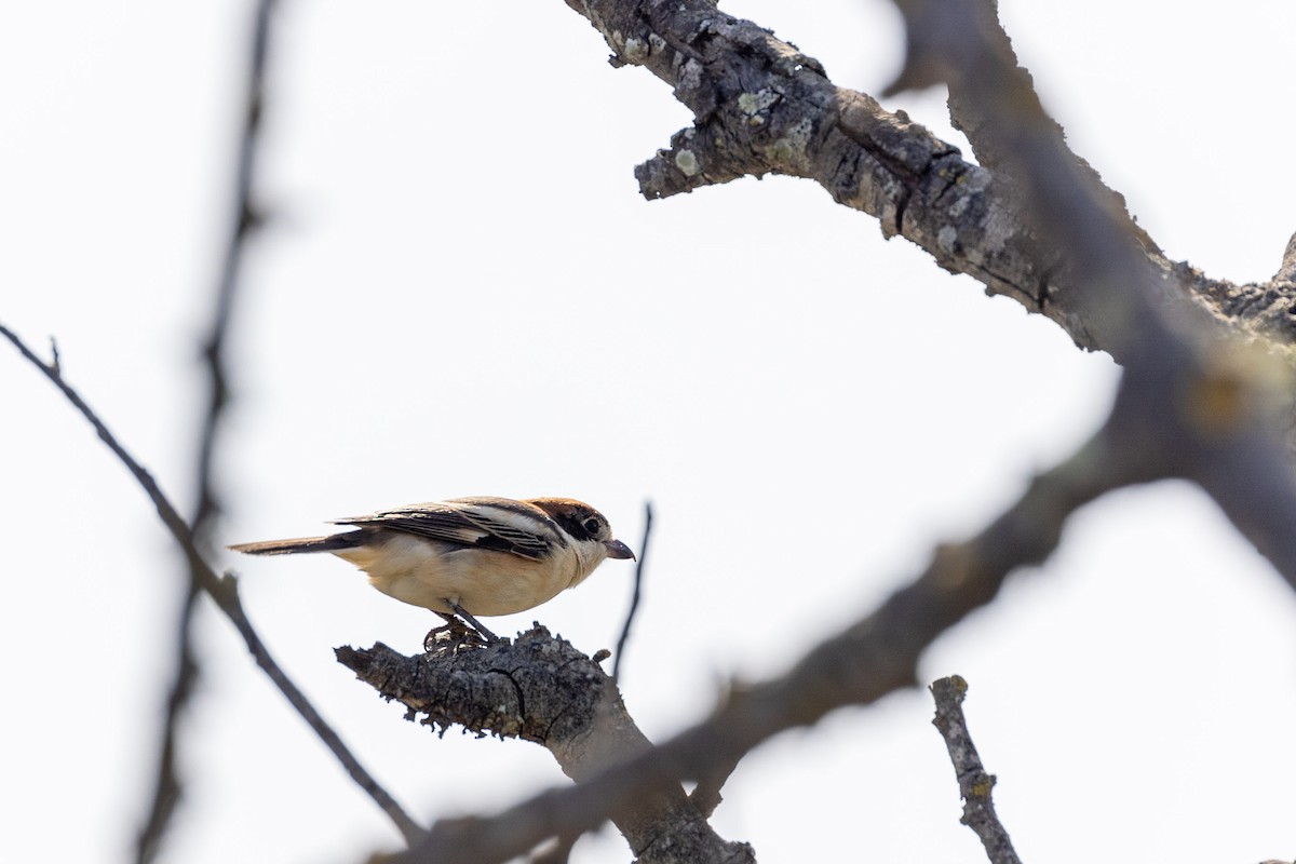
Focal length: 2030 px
Give me the width of the bird, please. (in inches) Digits only.
=> 2.2
What is the length of the bird at its widest or tallest, whichever is longer (inches)? Digits only.
=> 6.7
distance camera the bird
(in inches) Digits only.
=> 33.0
